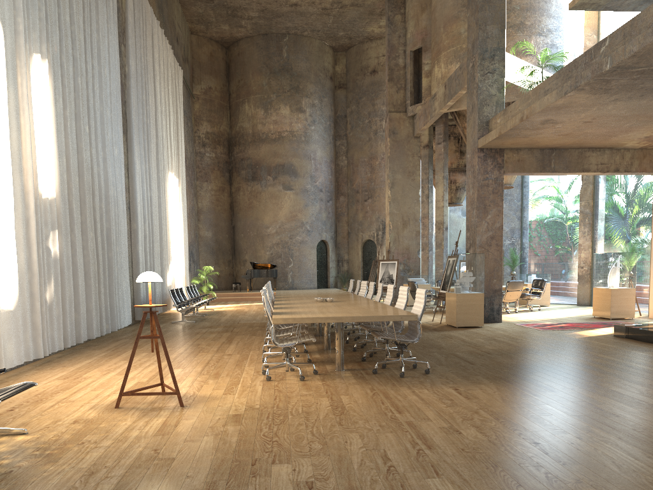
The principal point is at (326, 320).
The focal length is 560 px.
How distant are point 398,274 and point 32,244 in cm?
1338

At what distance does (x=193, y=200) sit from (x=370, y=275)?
365 inches

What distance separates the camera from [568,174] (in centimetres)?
1271

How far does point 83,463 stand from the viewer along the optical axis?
3787 mm

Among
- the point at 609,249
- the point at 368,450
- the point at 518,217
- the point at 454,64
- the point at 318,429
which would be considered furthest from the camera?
the point at 609,249

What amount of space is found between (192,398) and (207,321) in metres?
8.76

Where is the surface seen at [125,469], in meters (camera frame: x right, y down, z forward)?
(-1.31, 0.97, 3.67)

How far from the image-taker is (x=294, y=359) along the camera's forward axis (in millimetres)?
7311

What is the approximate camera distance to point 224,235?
86.2 ft

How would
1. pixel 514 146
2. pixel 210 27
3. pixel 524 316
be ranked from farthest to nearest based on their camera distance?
pixel 210 27 → pixel 524 316 → pixel 514 146

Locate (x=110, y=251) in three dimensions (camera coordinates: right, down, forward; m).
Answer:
(-4.35, -1.40, 11.29)

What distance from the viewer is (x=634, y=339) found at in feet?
31.1

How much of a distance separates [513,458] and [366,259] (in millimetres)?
23348

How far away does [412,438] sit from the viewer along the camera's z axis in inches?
167

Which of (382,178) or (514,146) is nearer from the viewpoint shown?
(514,146)

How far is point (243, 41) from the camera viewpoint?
2503 centimetres

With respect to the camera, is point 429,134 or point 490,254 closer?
point 490,254

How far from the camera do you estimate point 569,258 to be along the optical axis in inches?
1439

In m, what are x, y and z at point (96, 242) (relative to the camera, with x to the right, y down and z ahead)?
(-4.33, -1.47, 10.55)

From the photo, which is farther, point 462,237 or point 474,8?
point 462,237

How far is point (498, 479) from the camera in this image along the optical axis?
339 centimetres

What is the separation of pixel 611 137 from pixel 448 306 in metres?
4.73

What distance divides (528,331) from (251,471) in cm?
861
